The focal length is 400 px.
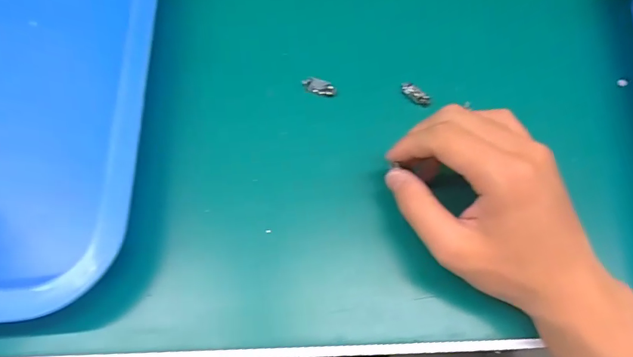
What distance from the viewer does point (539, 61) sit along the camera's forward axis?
0.370m

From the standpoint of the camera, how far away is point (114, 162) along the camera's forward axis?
0.241m

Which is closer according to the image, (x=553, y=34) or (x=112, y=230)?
(x=112, y=230)

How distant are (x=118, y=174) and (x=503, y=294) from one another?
23.5 cm

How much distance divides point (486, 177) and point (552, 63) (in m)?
0.233

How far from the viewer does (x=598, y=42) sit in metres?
0.354

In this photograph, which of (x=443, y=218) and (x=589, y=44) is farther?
(x=589, y=44)

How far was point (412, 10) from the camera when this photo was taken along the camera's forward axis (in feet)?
1.265

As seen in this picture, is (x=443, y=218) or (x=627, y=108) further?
(x=627, y=108)

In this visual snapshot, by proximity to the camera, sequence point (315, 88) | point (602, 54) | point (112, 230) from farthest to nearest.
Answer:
point (602, 54) → point (315, 88) → point (112, 230)

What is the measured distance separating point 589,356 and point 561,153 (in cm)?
19.3

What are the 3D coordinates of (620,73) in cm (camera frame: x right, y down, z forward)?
(25.8, -8.9, 33.6)

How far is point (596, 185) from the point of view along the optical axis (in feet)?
1.063

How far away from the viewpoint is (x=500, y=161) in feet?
0.661

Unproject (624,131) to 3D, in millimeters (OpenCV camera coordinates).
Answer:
(248, -38, 319)

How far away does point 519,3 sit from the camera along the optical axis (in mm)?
382

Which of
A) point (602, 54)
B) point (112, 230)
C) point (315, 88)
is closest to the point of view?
point (112, 230)

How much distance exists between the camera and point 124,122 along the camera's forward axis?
25.4 centimetres

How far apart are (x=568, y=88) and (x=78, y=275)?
40.2 cm

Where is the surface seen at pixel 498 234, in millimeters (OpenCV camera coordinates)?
(96, 29, 209)

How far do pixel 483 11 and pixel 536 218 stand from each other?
260 mm

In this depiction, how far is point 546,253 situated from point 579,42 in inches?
10.17

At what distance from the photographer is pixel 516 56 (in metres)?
0.374
